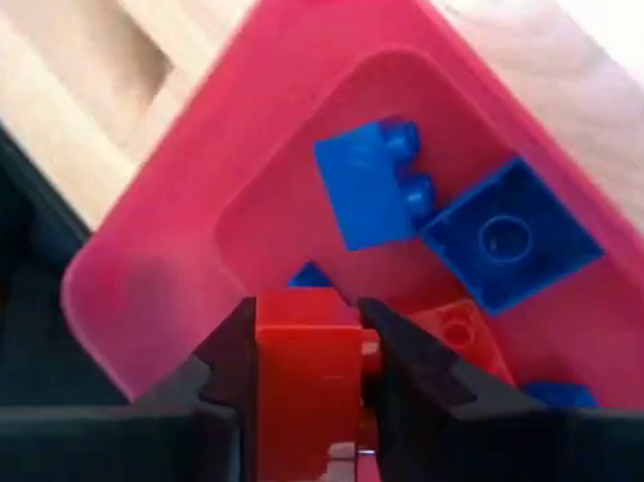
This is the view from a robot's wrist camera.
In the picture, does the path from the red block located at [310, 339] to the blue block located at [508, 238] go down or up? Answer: up
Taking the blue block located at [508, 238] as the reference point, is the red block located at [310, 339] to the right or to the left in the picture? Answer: left
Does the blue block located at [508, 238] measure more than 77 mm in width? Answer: no
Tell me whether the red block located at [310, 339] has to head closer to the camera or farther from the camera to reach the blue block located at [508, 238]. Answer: farther
